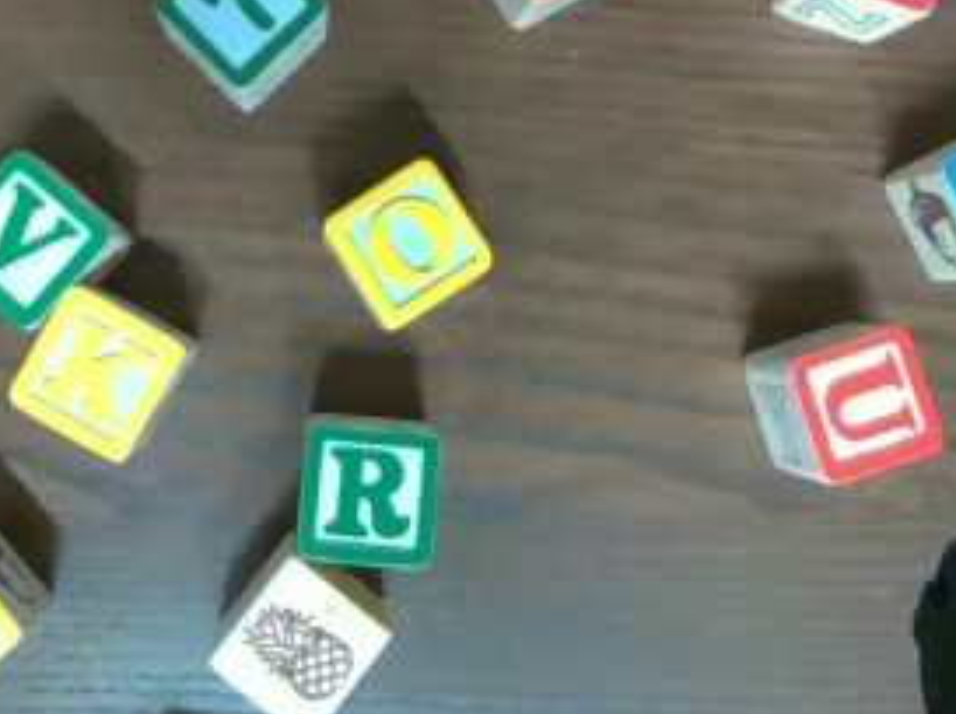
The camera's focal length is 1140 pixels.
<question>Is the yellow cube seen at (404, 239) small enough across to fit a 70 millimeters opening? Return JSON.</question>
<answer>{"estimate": true}</answer>
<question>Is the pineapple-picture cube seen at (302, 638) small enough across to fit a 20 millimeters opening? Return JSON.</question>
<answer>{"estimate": false}</answer>
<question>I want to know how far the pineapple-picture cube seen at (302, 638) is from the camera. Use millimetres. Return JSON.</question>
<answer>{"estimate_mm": 249}</answer>
